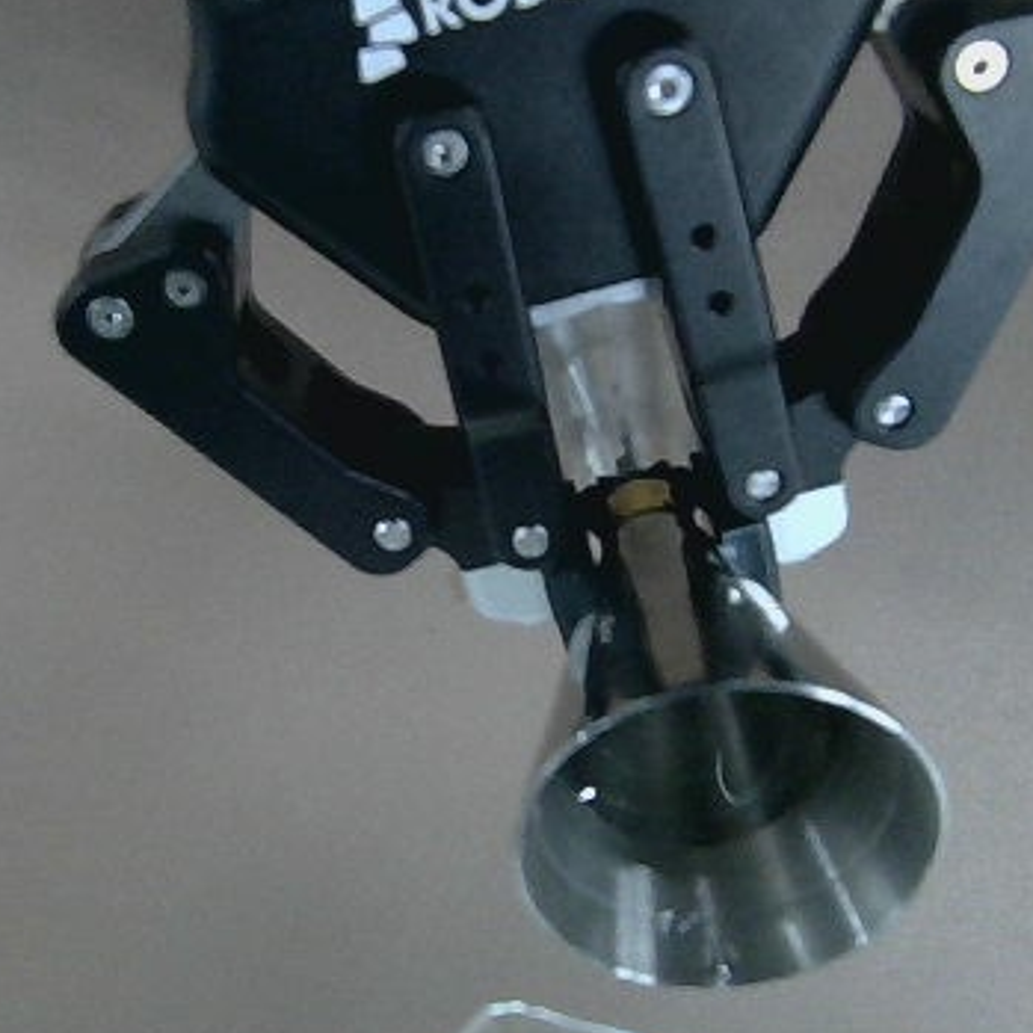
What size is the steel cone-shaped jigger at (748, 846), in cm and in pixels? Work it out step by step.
Physical size: about 4.5 cm
Edges: (571, 669), (851, 949)
Apparent size = sqrt((851 - 571)^2 + (949 - 669)^2) = 396 px
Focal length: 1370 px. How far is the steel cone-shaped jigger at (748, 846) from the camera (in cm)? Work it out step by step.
Distance from the camera = focal length * physical size / apparent size = 1370 * 4.5 / 396 = 15.6 cm
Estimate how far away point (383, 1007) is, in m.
0.41
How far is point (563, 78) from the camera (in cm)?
15.2
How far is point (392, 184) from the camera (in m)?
0.16
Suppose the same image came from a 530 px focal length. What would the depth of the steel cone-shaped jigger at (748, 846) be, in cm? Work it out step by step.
Distance from the camera = focal length * physical size / apparent size = 530 * 4.5 / 396 = 6.0 cm
